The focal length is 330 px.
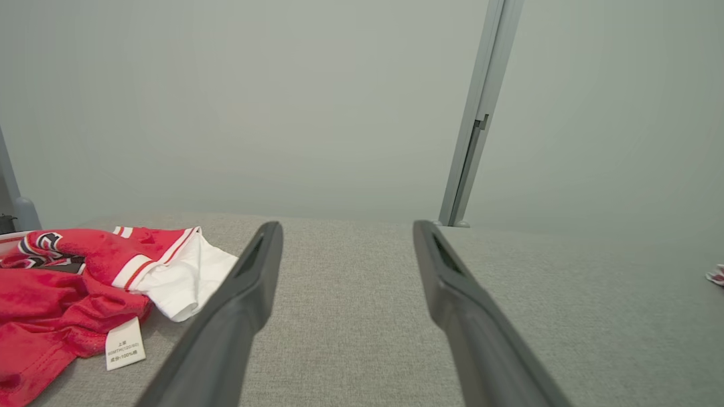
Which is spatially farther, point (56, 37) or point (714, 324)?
point (56, 37)

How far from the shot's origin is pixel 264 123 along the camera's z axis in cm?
65.8

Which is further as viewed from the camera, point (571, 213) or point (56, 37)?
point (571, 213)

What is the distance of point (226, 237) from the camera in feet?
1.302

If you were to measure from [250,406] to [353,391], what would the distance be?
0.066 metres

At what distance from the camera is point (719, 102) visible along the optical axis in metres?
0.704

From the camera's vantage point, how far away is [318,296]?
1.010ft

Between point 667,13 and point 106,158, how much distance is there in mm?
1183

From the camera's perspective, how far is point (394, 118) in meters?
0.679

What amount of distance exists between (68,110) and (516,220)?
1.002 m

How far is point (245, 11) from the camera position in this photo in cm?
56.8

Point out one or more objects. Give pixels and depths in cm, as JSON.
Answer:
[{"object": "garment", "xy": [48, 286], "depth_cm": 23.1}]

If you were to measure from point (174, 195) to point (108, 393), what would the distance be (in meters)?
0.571

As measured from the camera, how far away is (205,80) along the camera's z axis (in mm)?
612

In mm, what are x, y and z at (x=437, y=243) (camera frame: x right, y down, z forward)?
(21, 11, 93)

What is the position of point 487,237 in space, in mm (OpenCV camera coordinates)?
(176, 49, 471)

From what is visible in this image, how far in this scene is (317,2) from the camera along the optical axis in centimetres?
57.5
